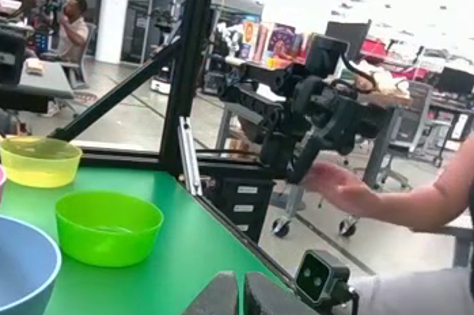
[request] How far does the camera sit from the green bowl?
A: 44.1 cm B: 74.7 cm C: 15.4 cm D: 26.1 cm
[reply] A
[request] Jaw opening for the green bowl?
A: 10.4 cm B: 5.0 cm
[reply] A
